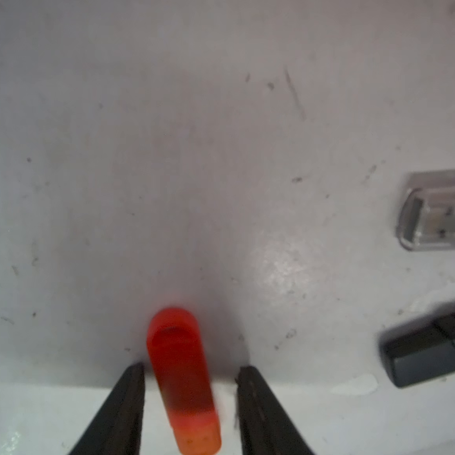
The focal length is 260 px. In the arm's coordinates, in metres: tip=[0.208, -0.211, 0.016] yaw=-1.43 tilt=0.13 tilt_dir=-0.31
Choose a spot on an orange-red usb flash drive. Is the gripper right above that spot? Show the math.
Orange-red usb flash drive: at (181, 378)
Where the gripper would land: (196, 380)
Gap right in the image ≈ -0.006 m
Gap up in the image ≈ 0.010 m
Image right, in the arm's axes = (cos(yaw), sin(yaw)) = (cos(-1.43), sin(-1.43)) = (0.140, -0.990)
Image up, in the arm's axes = (-sin(yaw), cos(yaw)) = (0.990, 0.140)
Move = gap right × image right + gap up × image up = -0.006 × (0.140, -0.990) + 0.010 × (0.990, 0.140) = (0.009, 0.007) m
New position = tip + move = (0.208, -0.211) + (0.009, 0.007) = (0.217, -0.204) m
Length of the move = √(0.009² + 0.007²) = 0.011 m
Lined up (within 0.02 m)? 0.011 < 0.02, so yes
